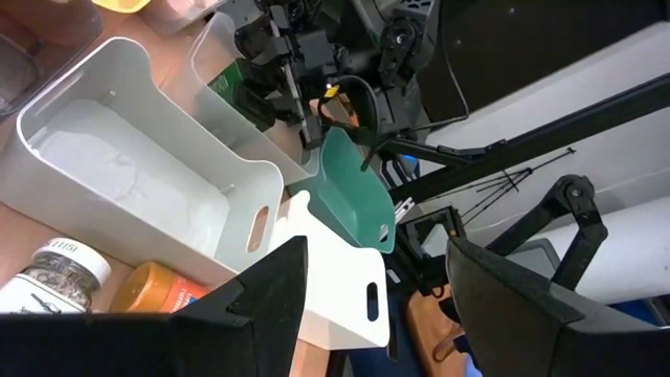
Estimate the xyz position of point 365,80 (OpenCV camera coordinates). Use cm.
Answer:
(3.7, -14.8, 44.8)

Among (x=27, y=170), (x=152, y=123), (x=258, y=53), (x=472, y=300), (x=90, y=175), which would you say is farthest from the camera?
(x=258, y=53)

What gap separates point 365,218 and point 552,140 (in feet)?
1.064

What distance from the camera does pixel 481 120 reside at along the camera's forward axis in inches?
104.55

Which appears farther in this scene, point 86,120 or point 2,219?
point 86,120

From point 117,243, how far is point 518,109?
282.2 centimetres

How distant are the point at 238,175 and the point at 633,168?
2.688 m

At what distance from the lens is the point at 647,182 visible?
2163mm

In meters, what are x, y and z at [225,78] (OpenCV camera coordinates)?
(-0.133, -0.135, 0.400)

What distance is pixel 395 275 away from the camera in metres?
0.754

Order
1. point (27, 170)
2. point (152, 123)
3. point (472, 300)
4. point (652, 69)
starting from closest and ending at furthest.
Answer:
point (472, 300), point (27, 170), point (152, 123), point (652, 69)

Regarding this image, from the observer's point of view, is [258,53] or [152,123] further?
[258,53]

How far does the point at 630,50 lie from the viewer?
218.6cm

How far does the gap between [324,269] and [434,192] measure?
0.312 m

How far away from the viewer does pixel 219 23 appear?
1.380 feet

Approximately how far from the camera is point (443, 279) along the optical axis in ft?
2.463

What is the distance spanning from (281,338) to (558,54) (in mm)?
2813

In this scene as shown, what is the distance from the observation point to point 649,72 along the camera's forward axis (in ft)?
6.988

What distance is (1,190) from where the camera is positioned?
217mm

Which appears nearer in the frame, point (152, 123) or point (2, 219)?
point (2, 219)

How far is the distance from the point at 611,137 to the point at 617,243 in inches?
38.34

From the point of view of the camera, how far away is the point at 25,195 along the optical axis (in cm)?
21.5

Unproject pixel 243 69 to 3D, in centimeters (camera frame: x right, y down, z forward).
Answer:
(-11.1, -14.4, 39.6)
